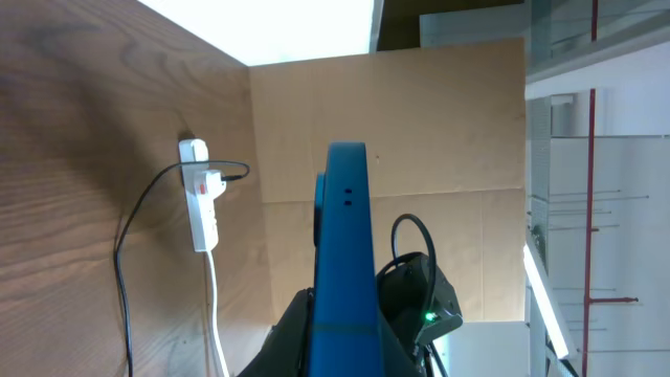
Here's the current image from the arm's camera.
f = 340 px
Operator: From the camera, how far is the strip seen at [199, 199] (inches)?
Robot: Around 23.9 inches.
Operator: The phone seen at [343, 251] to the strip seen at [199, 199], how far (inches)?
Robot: Best guess: 22.9 inches.
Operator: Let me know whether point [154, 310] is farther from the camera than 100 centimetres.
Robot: No.
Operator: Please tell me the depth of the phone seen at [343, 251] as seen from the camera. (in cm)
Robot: Approximately 8.0 centimetres.
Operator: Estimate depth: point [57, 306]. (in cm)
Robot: About 34.4 centimetres.
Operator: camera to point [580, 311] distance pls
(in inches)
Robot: I'd say 116.5 inches.
